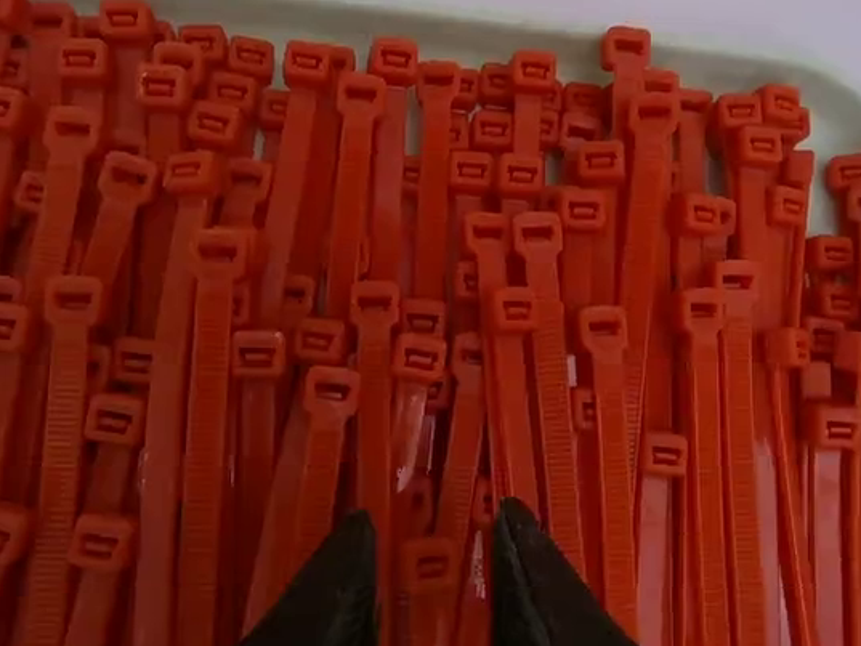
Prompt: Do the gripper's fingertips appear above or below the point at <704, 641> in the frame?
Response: Above.

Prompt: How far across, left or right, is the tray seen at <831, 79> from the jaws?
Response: Right: 9.1 centimeters.

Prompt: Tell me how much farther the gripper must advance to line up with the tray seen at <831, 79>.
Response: 8.2 centimeters.

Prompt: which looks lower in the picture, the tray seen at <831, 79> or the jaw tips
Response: The jaw tips.

